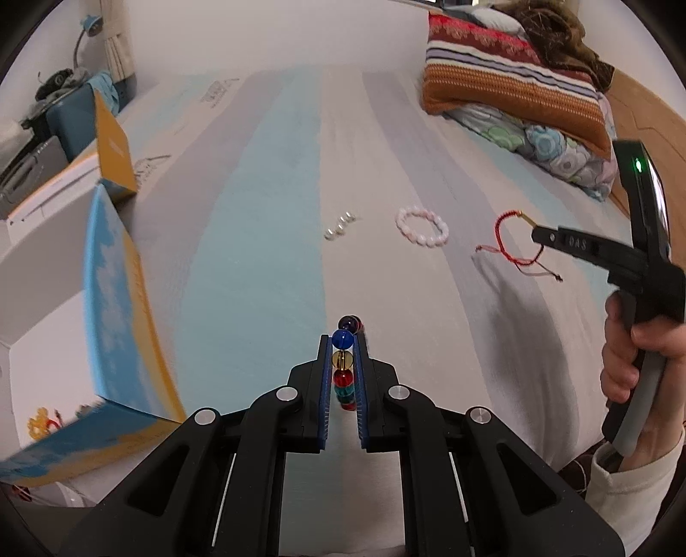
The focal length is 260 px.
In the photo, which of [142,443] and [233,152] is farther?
[233,152]

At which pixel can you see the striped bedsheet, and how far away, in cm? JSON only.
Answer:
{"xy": [266, 266], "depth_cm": 27.0}

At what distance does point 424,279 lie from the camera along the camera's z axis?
0.280 m

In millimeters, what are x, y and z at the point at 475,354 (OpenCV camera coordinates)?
(135, 71, 234)

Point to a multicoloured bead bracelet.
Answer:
(344, 368)

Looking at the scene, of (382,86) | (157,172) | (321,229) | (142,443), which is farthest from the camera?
(382,86)

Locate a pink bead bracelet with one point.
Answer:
(422, 225)

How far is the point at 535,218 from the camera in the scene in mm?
401

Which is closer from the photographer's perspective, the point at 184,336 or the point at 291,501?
the point at 291,501

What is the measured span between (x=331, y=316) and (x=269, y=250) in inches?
4.07

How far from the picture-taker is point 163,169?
0.387 metres

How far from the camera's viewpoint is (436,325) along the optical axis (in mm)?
249

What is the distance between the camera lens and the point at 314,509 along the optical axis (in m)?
0.146

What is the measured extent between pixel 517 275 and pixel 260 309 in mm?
323

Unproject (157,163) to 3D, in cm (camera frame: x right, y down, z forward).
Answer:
(-37.7, -24.5, 40.4)

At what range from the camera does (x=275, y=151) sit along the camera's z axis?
1.411 feet

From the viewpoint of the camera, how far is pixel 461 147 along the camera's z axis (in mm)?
554

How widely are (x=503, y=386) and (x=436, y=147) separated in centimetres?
51.9

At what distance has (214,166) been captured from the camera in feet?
1.287

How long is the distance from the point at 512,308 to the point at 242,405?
1.011 feet
